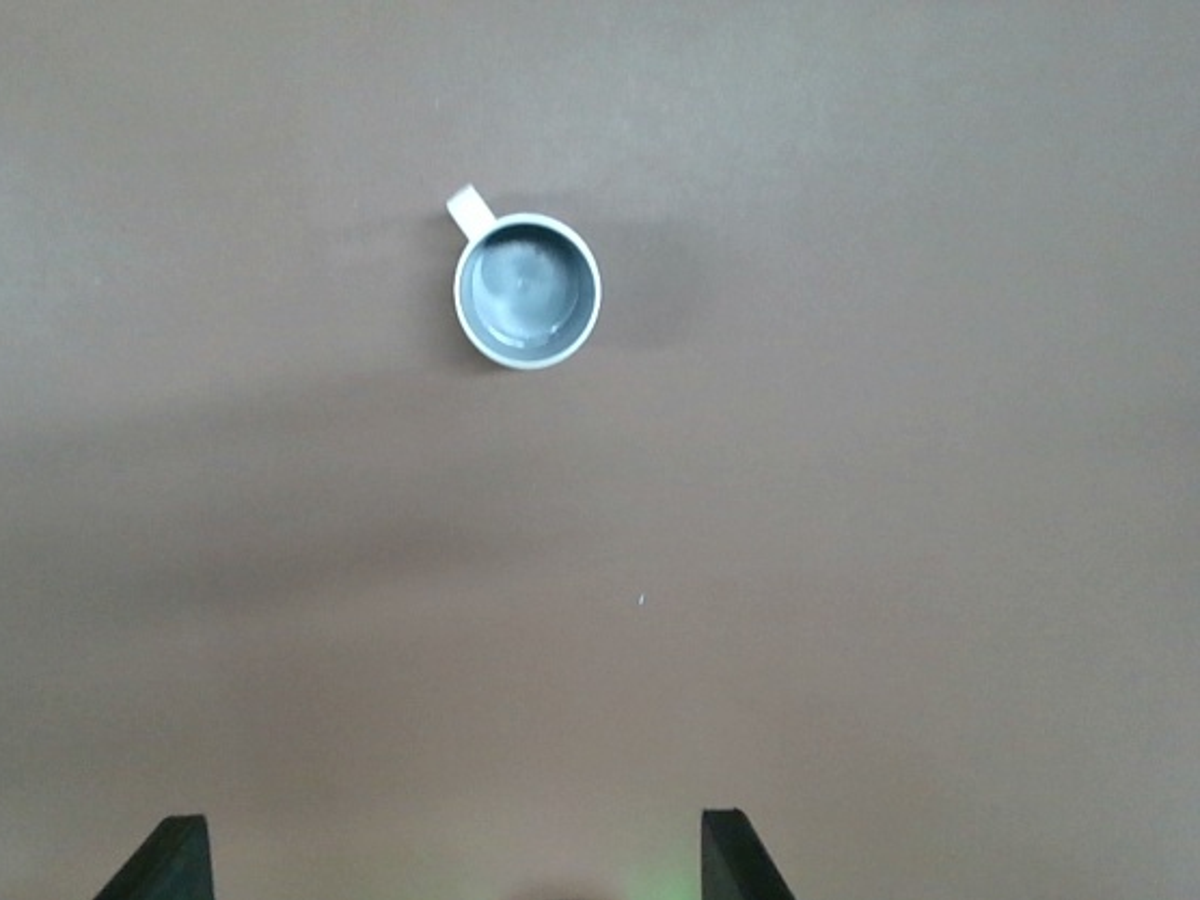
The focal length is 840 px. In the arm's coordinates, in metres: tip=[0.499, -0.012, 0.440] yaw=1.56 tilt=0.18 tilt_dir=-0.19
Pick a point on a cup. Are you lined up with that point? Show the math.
Cup: pixel (525, 290)
Where the gripper would land: (512, 424)
Error right in the image ~ 0.010 m
Error up in the image ~ 0.092 m
Image right, in the arm's axes = (cos(yaw), sin(yaw)) = (cos(1.56), sin(1.56)) = (0.011, 1.000)
Image up, in the arm's axes = (-sin(yaw), cos(yaw)) = (-1.000, 0.011)
Move = error right * image right + error up * image up = 0.010 * (0.011, 1.000) + 0.092 * (-1.000, 0.011) = (-0.092, 0.011) m
Goal = tip + move = (0.499, -0.012) + (-0.092, 0.011) = (0.407, -0.001) m
Distance to move = sqrt((-0.092)**2 + 0.011**2) = 0.093 m
Lined up (within 0.02 m)? 0.093 >= 0.02, so no
